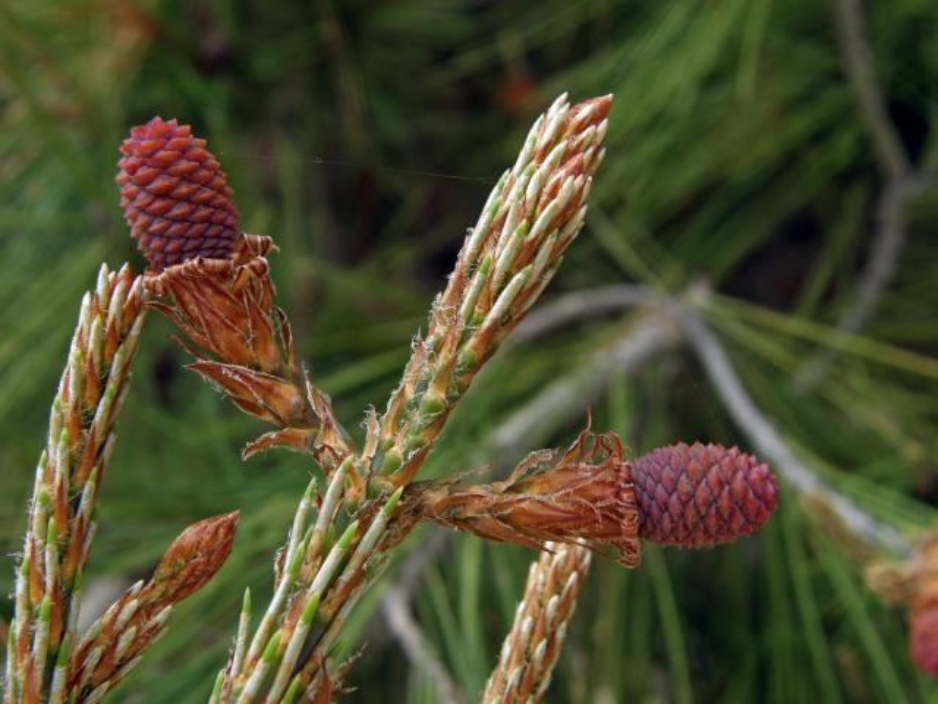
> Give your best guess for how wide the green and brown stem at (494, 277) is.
1.0 centimetres
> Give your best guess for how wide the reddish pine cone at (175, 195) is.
1.2 centimetres
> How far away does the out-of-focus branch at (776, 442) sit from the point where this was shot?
30.4 centimetres
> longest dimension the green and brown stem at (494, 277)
5.0 centimetres
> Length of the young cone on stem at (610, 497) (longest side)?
4.1 centimetres
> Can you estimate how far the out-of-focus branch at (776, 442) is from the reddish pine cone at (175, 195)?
16.3 centimetres
